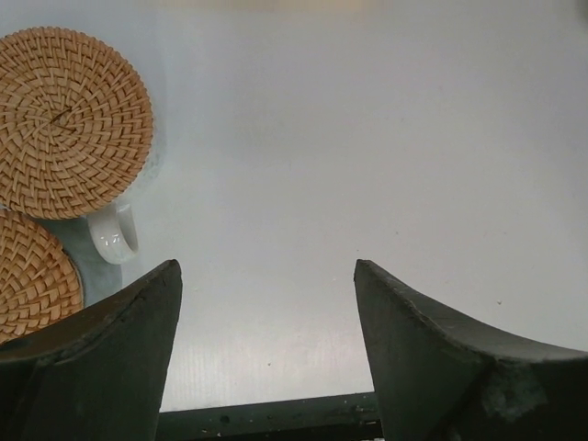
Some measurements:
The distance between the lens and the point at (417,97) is 13.4 inches.
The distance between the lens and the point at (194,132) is 11.9 inches.
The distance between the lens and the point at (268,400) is 12.6 inches.
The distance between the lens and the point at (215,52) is 11.9 inches.
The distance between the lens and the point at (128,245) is 9.9 inches.
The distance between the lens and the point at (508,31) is 14.1 inches.
